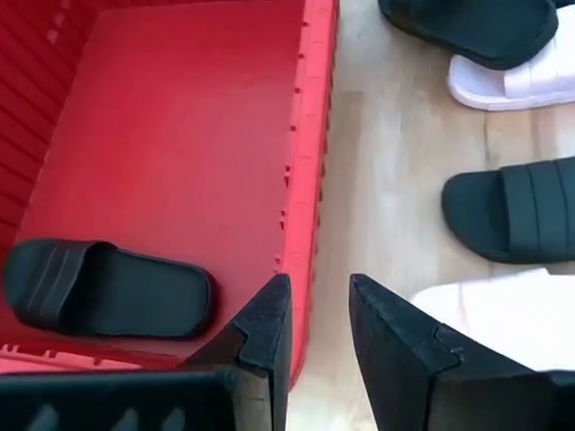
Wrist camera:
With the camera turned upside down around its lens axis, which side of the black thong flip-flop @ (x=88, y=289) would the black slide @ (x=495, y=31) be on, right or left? Left
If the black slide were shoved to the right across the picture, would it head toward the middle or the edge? The edge
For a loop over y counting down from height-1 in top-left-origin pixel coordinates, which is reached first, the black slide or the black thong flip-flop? The black thong flip-flop
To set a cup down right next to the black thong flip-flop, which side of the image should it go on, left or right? Left
